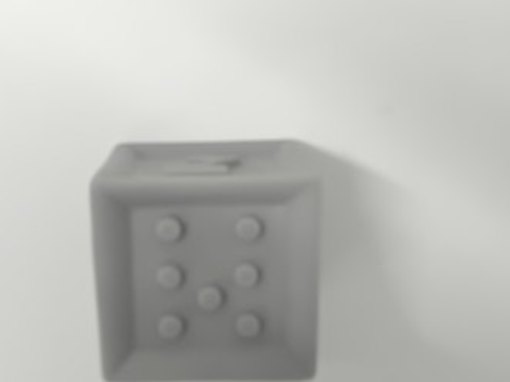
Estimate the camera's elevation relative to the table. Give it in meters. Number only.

0.233

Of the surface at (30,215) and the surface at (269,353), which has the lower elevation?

surface at (30,215)

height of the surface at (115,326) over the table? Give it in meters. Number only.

0.054

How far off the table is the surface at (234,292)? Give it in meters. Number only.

0.050

